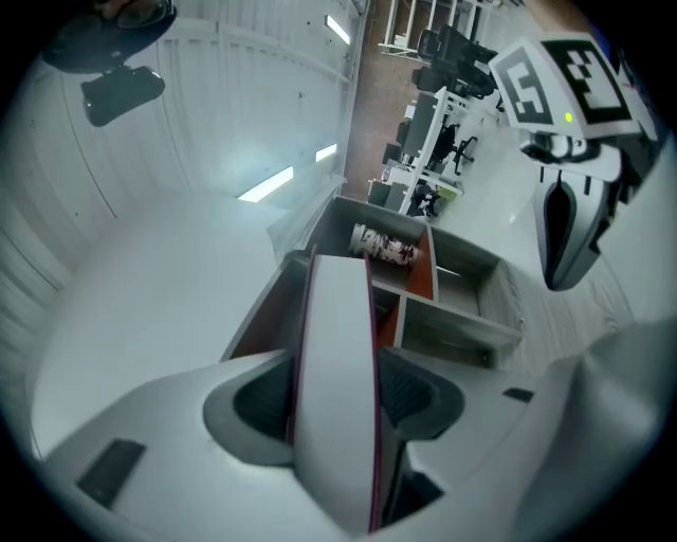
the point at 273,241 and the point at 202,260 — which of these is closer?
the point at 273,241

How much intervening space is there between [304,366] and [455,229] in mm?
2669

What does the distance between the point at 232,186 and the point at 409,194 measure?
2394mm

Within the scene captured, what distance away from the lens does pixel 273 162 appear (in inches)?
77.95

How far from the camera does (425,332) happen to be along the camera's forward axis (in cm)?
33.3

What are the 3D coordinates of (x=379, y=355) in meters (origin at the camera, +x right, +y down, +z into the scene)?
(0.024, 0.050, 0.087)

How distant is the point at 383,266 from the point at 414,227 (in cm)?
14.4

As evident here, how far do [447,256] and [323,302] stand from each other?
490 mm

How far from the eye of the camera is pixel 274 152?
1.92m

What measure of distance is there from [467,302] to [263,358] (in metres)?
0.57

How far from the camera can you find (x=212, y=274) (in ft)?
1.22

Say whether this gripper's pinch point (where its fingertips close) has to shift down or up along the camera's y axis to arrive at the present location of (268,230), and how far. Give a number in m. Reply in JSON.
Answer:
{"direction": "up", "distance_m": 0.114}

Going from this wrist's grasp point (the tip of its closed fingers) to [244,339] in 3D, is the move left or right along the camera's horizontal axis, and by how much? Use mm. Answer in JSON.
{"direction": "left", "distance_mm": 140}

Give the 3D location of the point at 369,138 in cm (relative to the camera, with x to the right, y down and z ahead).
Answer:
(88.0, -368.4, 364.2)

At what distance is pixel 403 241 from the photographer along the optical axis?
430 mm

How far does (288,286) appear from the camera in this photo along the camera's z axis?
30.3cm

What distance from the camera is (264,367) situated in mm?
64

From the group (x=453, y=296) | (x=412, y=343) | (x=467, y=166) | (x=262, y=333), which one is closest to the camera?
(x=262, y=333)

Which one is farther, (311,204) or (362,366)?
(311,204)

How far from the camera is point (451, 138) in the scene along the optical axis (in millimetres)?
1629

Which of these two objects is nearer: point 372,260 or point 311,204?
point 311,204

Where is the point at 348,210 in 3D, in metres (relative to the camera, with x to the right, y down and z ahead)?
(0.030, -0.174, 0.443)

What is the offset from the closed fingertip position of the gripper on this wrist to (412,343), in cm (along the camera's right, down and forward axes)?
(16.7, 12.0, 22.8)

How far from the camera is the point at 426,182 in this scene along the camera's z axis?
236.6 centimetres

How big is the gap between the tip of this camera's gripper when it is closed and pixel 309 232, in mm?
185

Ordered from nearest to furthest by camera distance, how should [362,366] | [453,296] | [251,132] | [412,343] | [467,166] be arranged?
[362,366]
[412,343]
[453,296]
[251,132]
[467,166]

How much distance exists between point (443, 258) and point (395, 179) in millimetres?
2191
